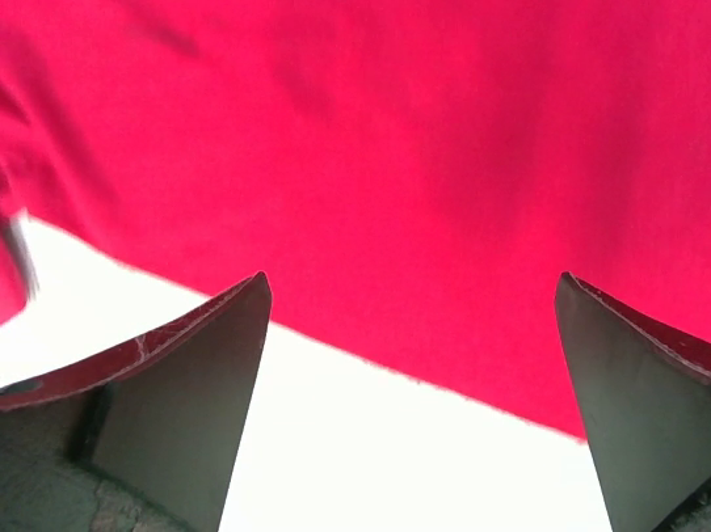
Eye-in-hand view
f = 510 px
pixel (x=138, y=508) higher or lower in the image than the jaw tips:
lower
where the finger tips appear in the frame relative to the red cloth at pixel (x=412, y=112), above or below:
below
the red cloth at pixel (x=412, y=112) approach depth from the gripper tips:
8.4 centimetres
